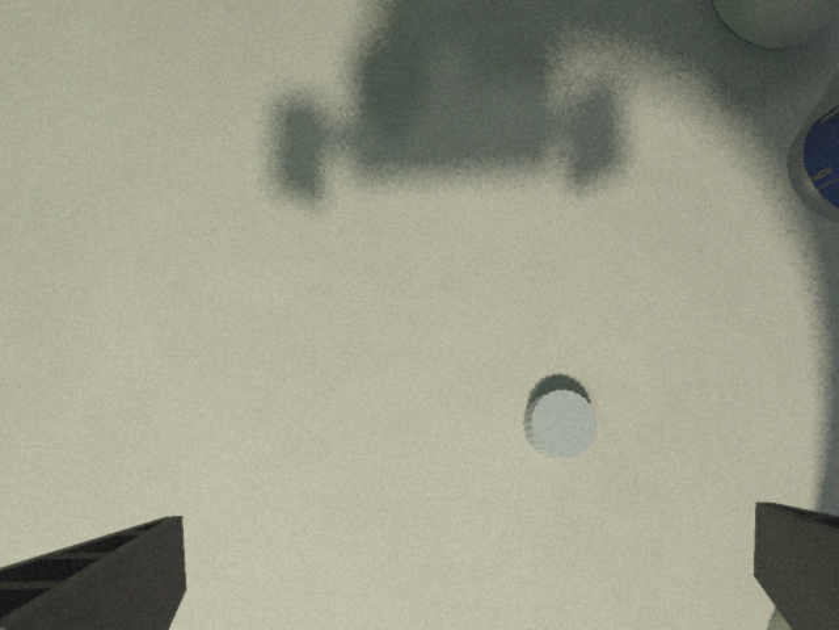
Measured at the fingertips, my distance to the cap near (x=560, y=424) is 9.4 in.
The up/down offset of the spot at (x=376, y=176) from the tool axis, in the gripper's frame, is 3.5 in up.
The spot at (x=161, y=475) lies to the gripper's left.
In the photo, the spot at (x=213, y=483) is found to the left of the gripper.
